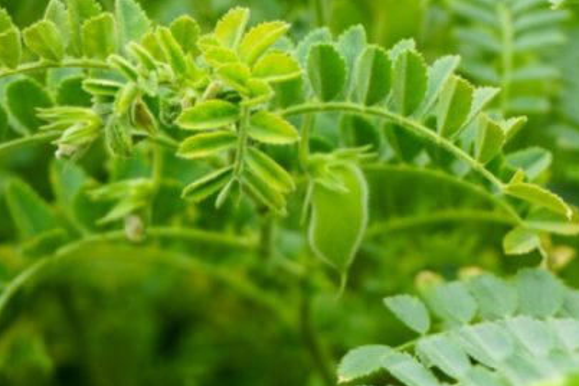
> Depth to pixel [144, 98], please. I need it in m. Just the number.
0.419
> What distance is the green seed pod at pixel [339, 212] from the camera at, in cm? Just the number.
44.1
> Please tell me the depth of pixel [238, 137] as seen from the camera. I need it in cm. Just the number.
41.6
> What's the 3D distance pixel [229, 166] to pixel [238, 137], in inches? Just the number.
0.4
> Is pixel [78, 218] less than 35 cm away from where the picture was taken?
No
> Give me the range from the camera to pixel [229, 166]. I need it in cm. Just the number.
42.4
